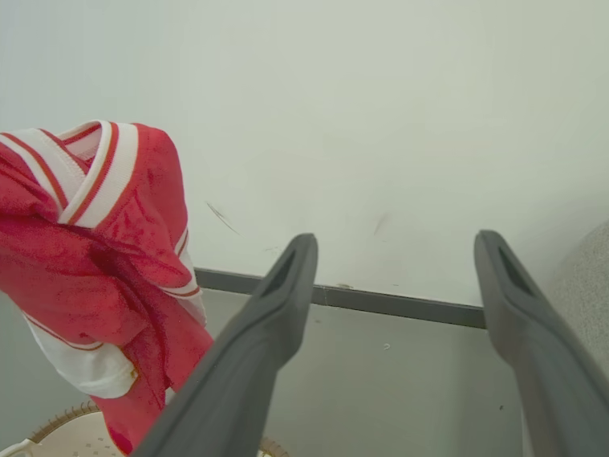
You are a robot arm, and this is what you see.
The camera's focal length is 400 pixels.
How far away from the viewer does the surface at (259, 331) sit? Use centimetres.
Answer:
8.2 centimetres
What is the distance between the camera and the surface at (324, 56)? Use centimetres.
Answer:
41.7 centimetres
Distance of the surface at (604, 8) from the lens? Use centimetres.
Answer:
30.0 centimetres
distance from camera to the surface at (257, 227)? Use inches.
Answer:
23.5 inches
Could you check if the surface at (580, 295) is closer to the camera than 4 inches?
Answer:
no
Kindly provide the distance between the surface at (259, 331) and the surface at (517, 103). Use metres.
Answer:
0.388 metres
